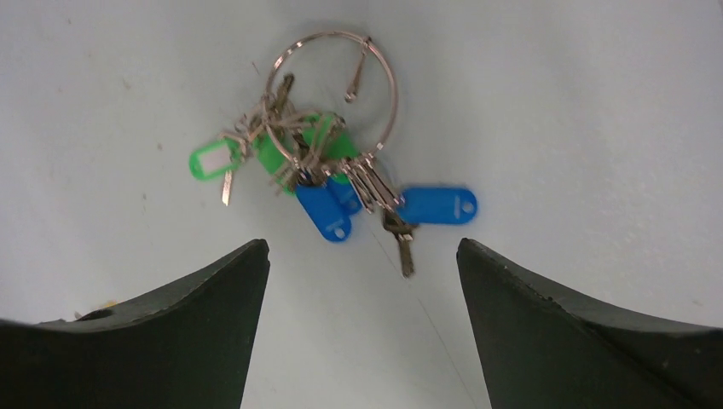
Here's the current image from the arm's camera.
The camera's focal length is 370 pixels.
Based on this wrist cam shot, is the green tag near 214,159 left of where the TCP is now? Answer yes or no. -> Yes.
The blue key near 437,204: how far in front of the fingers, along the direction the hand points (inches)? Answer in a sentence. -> Only counting the approach direction, the blue key near 437,204 is forward of the fingertip plane by 2.3 in.
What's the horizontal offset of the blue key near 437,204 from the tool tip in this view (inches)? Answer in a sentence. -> The arm's lateral step to align the jaws with the blue key near 437,204 is 1.7 in right.
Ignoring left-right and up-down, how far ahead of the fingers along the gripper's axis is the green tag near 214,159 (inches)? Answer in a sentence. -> For the fingertips to be even with the green tag near 214,159, the arm must advance 4.5 in.
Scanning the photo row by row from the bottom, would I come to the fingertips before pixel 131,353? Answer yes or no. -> No.
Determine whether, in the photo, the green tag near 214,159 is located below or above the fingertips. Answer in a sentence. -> In the photo, the green tag near 214,159 is above the fingertips.
